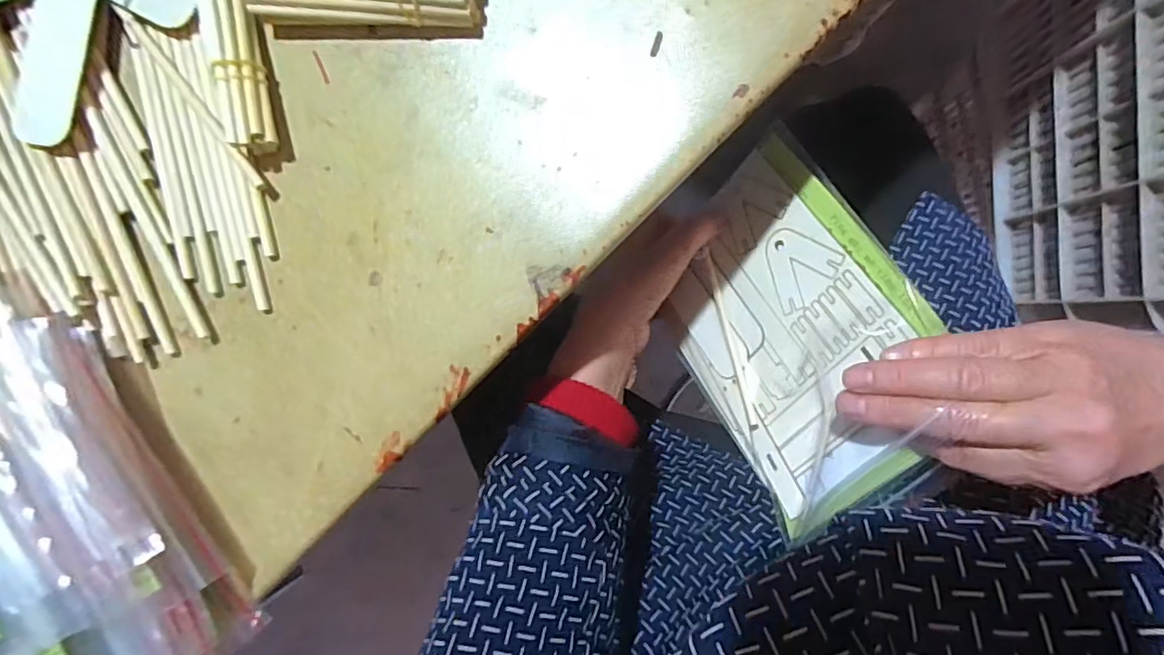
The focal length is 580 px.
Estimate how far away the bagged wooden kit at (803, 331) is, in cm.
35.1
